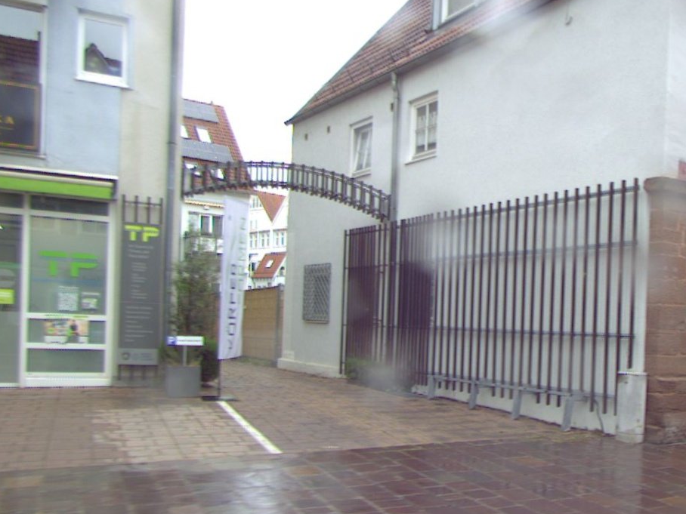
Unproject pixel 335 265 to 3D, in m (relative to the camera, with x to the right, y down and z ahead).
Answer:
(-0.12, 0.18, 15.92)

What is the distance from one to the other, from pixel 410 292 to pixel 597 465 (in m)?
4.93

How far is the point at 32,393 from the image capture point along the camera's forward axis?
11.8 metres

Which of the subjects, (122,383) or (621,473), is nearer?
(621,473)

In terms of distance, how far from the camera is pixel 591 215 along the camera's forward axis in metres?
9.27

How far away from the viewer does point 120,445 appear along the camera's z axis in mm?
7772

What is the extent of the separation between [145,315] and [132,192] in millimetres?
1885

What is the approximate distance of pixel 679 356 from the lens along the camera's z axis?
8589 millimetres

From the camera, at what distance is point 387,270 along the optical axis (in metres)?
13.7

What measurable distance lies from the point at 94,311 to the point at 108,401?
245 centimetres

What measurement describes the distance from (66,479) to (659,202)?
381 inches

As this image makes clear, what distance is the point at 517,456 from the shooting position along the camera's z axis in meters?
10.2

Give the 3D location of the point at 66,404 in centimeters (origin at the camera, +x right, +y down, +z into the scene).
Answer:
(-351, 185, 1013)

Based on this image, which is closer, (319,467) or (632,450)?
(632,450)

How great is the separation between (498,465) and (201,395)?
4993 mm

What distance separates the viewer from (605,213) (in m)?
9.13

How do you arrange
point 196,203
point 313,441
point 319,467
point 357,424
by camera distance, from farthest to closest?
point 196,203, point 319,467, point 357,424, point 313,441

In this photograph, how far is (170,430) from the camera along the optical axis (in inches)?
338

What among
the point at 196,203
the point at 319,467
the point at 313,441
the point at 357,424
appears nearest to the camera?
the point at 313,441

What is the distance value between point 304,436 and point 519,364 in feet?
12.1

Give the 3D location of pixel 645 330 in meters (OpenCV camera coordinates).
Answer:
(3.65, 0.83, 8.53)

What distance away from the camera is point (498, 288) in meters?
11.0

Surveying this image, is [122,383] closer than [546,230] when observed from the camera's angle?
No
